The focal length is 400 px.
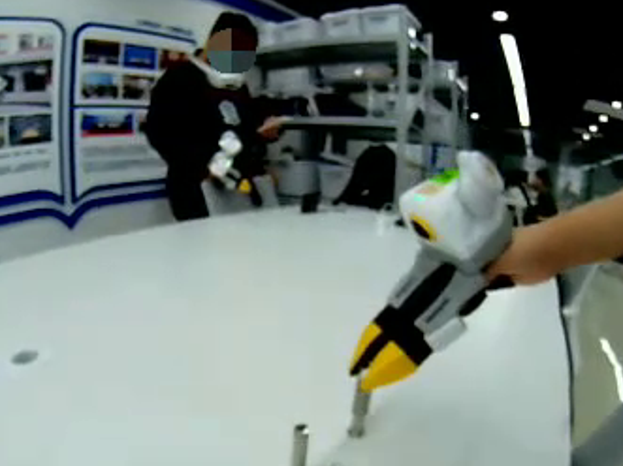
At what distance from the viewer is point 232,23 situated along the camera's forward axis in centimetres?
155.2

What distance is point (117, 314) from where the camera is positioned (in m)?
0.56

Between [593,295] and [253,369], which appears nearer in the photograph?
[253,369]

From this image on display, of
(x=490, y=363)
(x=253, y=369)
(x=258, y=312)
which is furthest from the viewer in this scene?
(x=258, y=312)

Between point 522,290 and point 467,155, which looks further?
point 522,290

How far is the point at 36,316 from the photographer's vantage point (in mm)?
518

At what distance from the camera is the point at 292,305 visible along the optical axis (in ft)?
2.11

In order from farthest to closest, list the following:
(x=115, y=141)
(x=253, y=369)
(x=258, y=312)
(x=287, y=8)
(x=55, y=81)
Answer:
(x=287, y=8)
(x=115, y=141)
(x=55, y=81)
(x=258, y=312)
(x=253, y=369)

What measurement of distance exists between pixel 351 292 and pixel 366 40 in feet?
7.07

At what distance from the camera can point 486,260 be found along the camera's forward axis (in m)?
0.29

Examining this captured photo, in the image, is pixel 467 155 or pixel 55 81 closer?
pixel 467 155

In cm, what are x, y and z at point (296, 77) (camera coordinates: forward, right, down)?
(347.9, -10.3, -143.4)

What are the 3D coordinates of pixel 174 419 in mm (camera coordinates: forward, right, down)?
(329, -128, 174)

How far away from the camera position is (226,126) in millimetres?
1650

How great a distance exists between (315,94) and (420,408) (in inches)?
95.34

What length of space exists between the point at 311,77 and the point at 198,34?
1324mm

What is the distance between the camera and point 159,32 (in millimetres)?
2370

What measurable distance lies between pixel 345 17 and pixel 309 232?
194.1 centimetres

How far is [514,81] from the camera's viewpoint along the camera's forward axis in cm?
423.2

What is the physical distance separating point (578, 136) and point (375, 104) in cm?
335.6

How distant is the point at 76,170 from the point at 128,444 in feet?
7.24

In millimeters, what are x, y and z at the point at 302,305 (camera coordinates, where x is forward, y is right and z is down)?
(647, -15, 118)

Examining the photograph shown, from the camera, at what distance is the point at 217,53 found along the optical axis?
5.206ft
